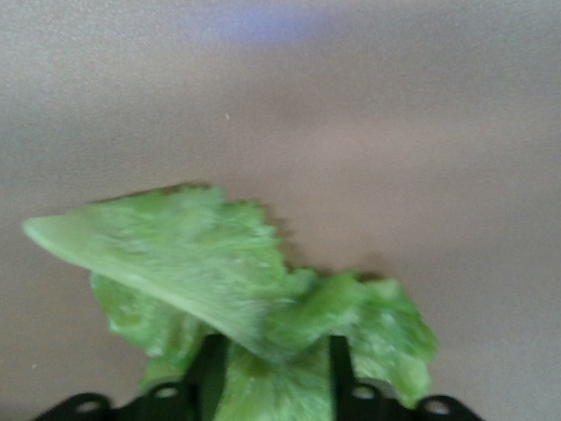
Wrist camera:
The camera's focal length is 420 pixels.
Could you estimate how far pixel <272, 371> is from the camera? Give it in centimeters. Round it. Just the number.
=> 14
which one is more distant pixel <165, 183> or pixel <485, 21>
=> pixel <165, 183>
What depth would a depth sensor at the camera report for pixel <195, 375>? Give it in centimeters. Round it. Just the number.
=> 13
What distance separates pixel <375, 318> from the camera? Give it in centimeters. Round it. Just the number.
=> 15
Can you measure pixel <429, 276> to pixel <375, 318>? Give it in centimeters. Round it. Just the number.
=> 3
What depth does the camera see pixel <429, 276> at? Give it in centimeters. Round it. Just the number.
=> 15
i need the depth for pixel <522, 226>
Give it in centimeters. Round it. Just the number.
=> 14
